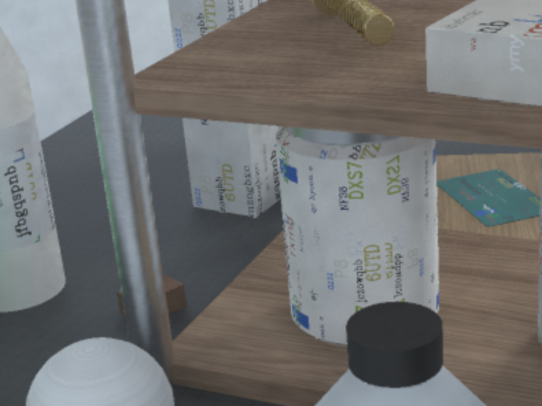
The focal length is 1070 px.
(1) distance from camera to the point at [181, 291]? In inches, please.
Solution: 25.3 in
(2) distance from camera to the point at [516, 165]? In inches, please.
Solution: 31.6 in
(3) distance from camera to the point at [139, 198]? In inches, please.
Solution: 20.6 in
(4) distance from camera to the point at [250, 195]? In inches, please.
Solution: 29.6 in
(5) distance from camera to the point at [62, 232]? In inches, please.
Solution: 30.0 in
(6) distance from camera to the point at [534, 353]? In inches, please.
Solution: 21.4 in
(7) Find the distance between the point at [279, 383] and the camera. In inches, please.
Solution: 21.3 in
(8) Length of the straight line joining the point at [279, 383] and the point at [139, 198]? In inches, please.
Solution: 4.6 in
